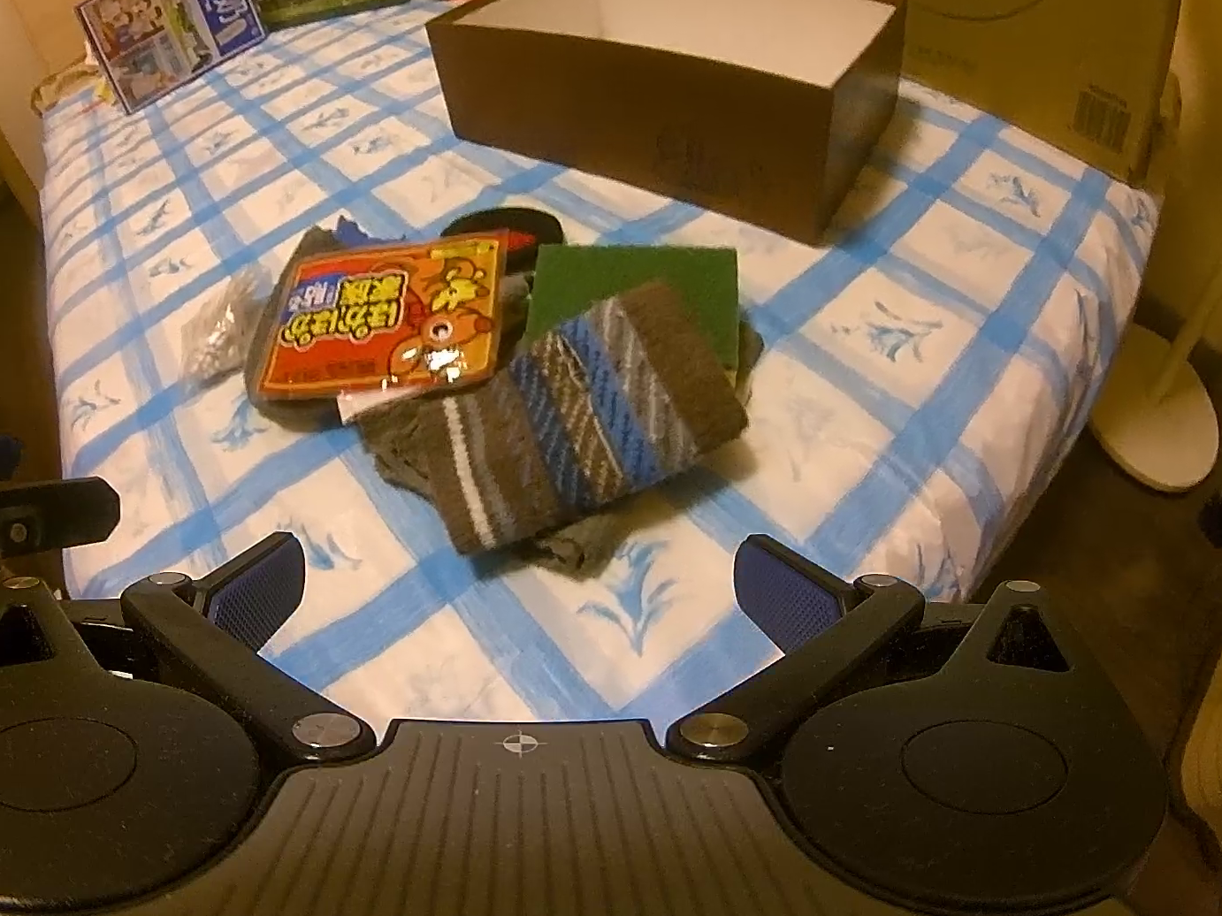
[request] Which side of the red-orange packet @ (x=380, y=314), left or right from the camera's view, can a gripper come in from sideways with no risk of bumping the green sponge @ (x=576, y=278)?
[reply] left
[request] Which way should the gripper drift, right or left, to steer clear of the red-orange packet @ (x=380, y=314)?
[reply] right
